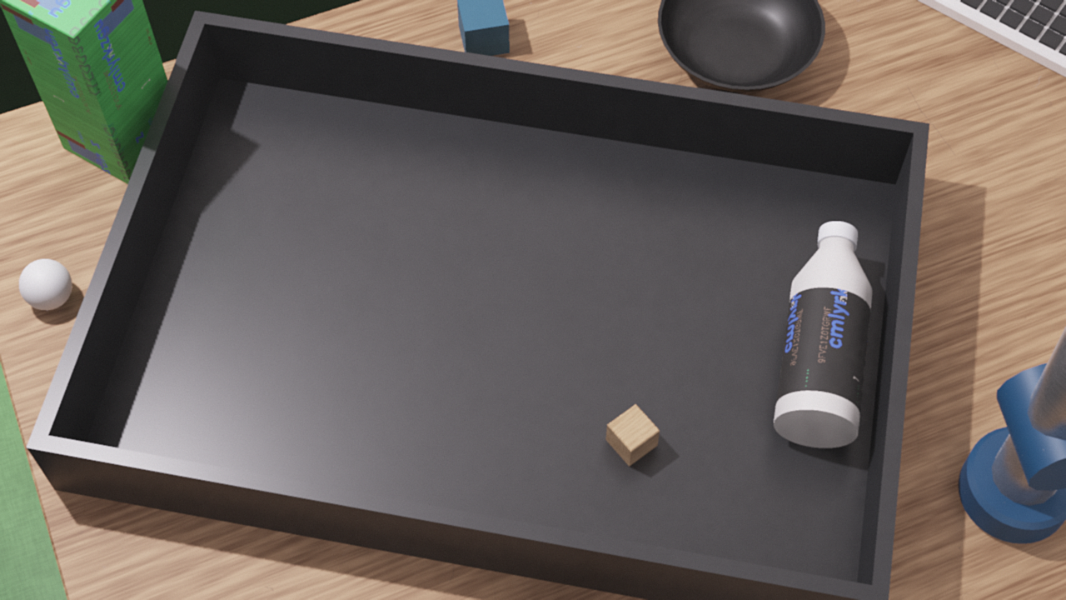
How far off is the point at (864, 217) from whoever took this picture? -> About 1.29 meters from the camera.
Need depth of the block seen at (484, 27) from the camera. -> Around 1.35 meters.
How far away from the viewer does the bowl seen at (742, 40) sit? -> Approximately 1.38 meters.
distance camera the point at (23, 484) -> Somewhere near 1.98 meters.
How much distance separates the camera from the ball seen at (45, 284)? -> Roughly 1.22 meters from the viewpoint.
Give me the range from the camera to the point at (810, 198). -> It's about 1.30 meters away.
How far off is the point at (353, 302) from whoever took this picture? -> I'd estimate 1.25 meters.
